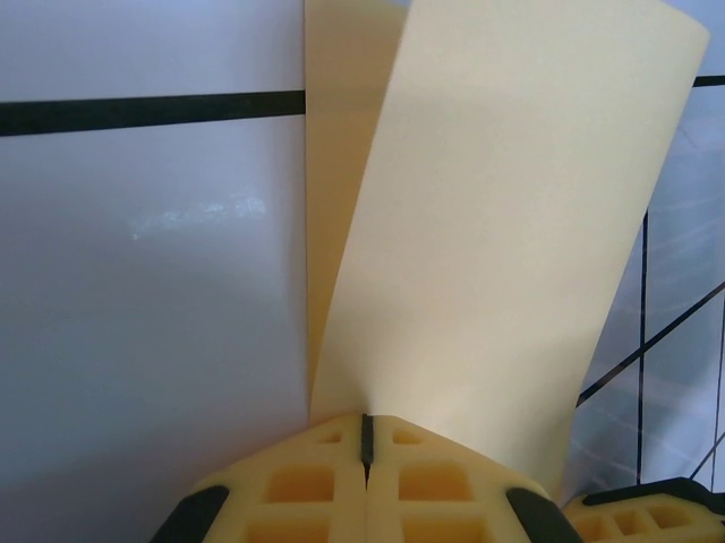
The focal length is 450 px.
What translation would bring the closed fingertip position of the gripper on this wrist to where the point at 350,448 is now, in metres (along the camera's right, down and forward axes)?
(-0.003, -0.005, -0.018)

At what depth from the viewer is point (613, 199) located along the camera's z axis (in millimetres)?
139

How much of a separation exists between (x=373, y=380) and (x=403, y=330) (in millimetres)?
12

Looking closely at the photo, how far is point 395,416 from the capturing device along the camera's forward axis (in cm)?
9.7

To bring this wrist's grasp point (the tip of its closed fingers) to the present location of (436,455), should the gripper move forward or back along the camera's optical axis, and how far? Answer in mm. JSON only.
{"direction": "back", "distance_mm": 21}

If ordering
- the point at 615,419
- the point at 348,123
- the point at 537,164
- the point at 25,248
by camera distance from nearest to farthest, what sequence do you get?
the point at 25,248 < the point at 348,123 < the point at 537,164 < the point at 615,419

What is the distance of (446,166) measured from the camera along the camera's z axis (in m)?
0.090

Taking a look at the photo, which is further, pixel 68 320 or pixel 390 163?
pixel 390 163

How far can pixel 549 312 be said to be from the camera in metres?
0.125

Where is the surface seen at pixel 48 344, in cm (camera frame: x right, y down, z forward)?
(-4.2, 1.0, 6.0)

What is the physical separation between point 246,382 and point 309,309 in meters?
0.017

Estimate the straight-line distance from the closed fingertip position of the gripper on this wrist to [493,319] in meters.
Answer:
0.042

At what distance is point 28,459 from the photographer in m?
0.060

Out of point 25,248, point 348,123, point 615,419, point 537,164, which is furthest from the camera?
point 615,419

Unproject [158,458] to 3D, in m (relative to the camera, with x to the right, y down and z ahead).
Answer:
(-0.032, 0.029, 0.071)

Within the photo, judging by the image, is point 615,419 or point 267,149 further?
point 615,419

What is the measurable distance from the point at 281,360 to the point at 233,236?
24 mm

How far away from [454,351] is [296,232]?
48mm

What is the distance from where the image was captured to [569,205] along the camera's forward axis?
0.394 feet

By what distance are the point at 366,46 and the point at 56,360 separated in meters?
0.068

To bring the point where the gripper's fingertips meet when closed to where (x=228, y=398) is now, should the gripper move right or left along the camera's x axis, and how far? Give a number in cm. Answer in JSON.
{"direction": "left", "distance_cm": 2.4}

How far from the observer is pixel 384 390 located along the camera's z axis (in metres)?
0.093

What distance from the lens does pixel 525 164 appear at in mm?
105

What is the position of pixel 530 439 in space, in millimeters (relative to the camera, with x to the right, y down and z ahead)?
(51, 49, 132)

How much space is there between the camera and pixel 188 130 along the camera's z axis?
67 mm

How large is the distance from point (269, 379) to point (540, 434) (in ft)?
0.312

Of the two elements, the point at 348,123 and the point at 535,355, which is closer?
the point at 348,123
